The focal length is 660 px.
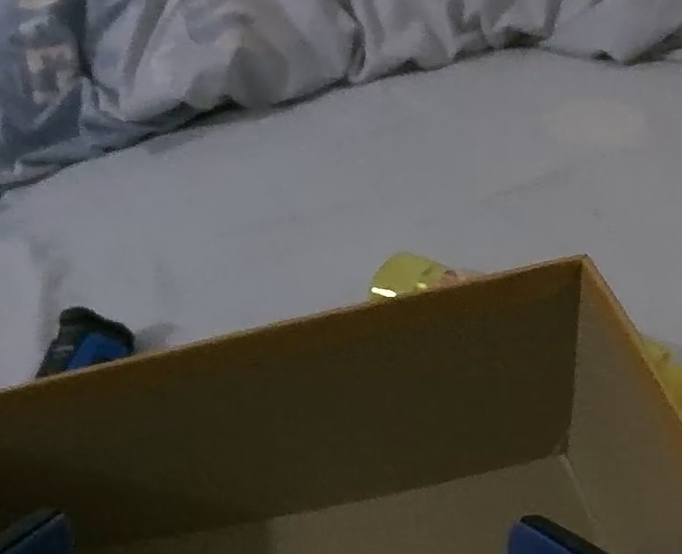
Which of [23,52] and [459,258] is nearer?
[459,258]

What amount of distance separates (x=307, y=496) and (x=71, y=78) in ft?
2.322

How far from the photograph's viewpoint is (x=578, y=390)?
0.268 meters

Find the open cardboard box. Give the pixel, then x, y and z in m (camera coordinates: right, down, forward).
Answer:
[262, 401], at (-0.030, 0.048, 0.256)

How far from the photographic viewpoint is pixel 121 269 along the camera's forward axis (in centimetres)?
54.1

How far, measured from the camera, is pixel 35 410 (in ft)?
0.799

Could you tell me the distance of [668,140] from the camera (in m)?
0.536

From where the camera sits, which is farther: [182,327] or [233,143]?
[233,143]

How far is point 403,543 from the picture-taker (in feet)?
0.923

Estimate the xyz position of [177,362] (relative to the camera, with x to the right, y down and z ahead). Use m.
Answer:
(-0.059, 0.030, 0.238)

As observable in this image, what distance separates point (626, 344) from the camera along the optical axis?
20.8cm

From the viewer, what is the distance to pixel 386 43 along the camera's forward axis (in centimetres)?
75.8

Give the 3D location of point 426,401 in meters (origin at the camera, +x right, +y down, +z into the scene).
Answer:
(0.034, 0.049, 0.267)

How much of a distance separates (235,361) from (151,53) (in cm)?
61.7

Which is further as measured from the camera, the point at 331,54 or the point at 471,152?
the point at 331,54

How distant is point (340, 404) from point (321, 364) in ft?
0.078

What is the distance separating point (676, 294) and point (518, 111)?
30.1 cm

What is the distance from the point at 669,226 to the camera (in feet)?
1.439
